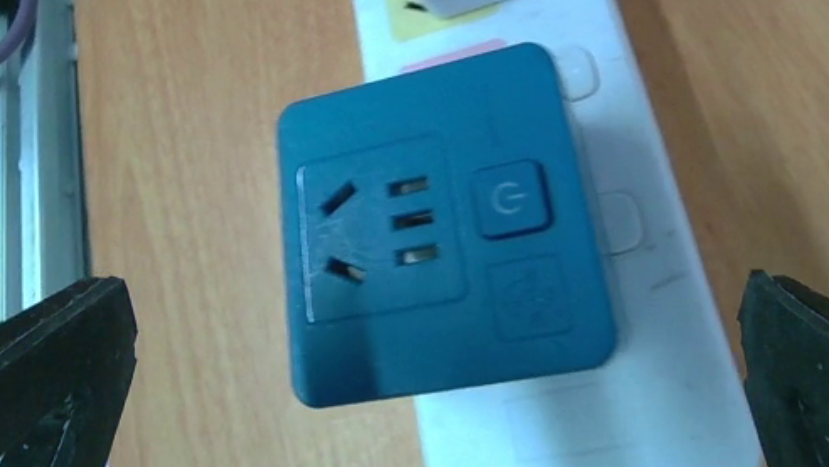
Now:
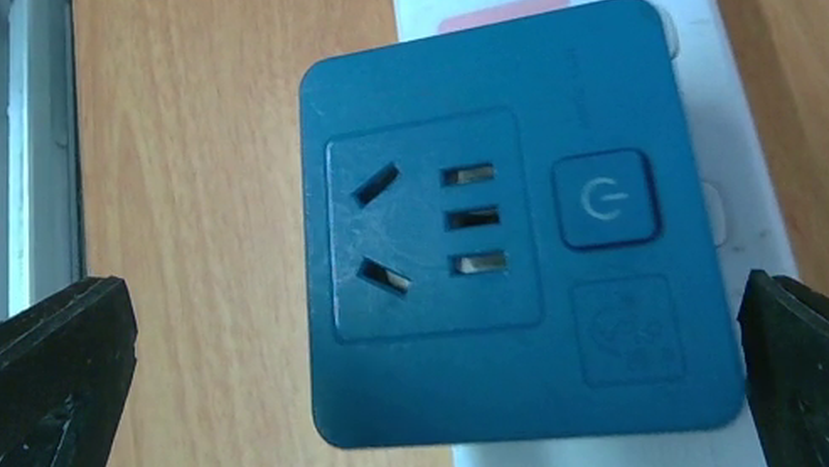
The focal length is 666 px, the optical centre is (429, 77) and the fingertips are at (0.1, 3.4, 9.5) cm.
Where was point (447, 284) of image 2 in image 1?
[394, 272]
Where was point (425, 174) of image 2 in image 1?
[375, 188]
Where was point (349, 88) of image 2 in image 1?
[315, 124]
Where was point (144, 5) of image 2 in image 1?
[142, 64]
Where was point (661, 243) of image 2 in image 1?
[552, 230]
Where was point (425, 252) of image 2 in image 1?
[376, 248]
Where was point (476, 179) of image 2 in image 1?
[414, 190]
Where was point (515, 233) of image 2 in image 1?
[444, 229]
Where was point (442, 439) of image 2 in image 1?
[393, 393]
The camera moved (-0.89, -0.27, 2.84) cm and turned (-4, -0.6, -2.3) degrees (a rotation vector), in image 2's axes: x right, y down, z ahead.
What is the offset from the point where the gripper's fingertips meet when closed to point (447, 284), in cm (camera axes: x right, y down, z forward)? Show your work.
Match in image 1: (394, 272)
Lens distortion: small
Without the rotation = (394, 272) rotated by (4, 0.6, 2.3) degrees = (395, 221)
Shift in y = 221 - 284 = -63 px
Pixels from centre = 221 - 77 = 144 px
Depth = (focal length * move down - pixels from centre * move ahead) / shift = (666 * (-0.27) - 144 * 2.84) / (-63) = (-179.82 - 408.96) / (-63) = -588.78 / (-63) = 9.3 cm
Right of the camera = (x - centre x) * depth / focal length = (447 - 429) * 9.3 / 666 = 0.3 cm
Down from the camera = (y - centre y) * depth / focal length = (284 - 77) * 9.3 / 666 = 2.9 cm
Offset = (right, down, depth) - fingertips = (0.3, 2.9, 9.3) - (0.1, 3.4, 9.5) = (0.2, -0.5, -0.2) cm
Is that point where the fingertips would close? yes
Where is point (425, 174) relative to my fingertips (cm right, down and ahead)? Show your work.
Match in image 1: (375, 188)
Lens distortion: small
Without the rotation = (375, 188) rotated by (4, 0.6, 2.3) degrees = (379, 139)
Shift in x = 379 - 425 = -46 px
Pixels from centre = 379 - 429 = -50 px
Depth = (focal length * move right - pixels from centre * move ahead) / shift = (666 * (-0.89) - (-50) * 2.84) / (-46) = (-592.74 - (-142)) / (-46) = -450.74 / (-46) = 9.8 cm
Right of the camera = (x - centre x) * depth / focal length = (425 - 429) * 9.8 / 666 = -0.1 cm
Down from the camera = (y - centre y) * depth / focal length = (174 - 77) * 9.8 / 666 = 1.4 cm
Offset = (right, down, depth) - fingertips = (-0.1, 1.4, 9.8) - (0.1, 3.4, 9.5) = (-0.2, -2.0, 0.3) cm
Is that point where the fingertips would close? maybe
